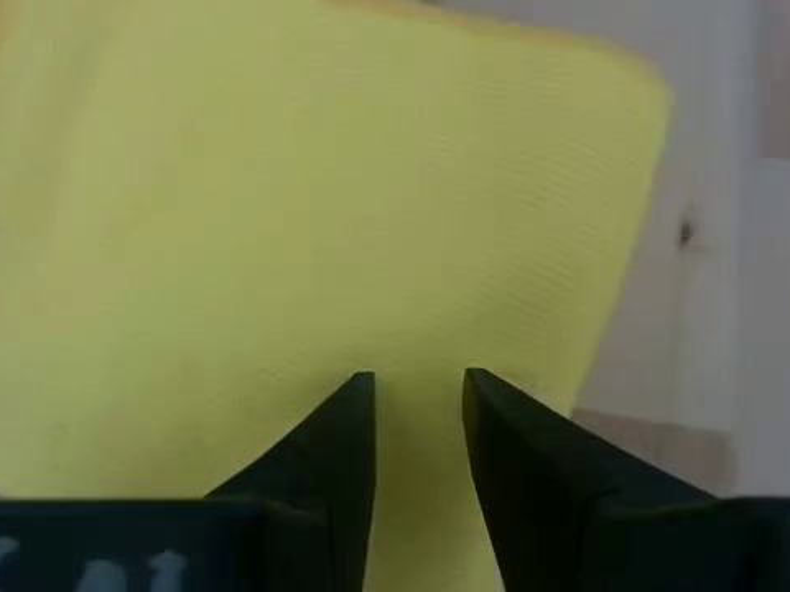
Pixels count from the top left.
1. What is the up/down distance the TCP must travel in the tool frame to align with the yellow towel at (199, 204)? (Unit: centimeters) Leave out the unit. Count up as positive.
3.3
2. Compute the distance along the gripper's forward axis from the finger tips to the yellow towel. (Unit: centimeters) Leave out the unit.
3.5
3. distance left right from fingers to the yellow towel? (Unit: centimeters) Leave out the unit. Positive means left.
5.1
